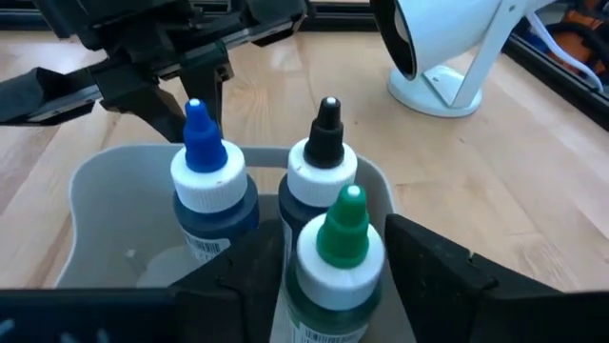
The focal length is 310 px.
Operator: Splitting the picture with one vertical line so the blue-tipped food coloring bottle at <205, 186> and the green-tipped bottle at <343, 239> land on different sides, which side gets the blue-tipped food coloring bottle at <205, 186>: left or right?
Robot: Left.
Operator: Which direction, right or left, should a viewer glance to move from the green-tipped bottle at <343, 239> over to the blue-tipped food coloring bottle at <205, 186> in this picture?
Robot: Left.
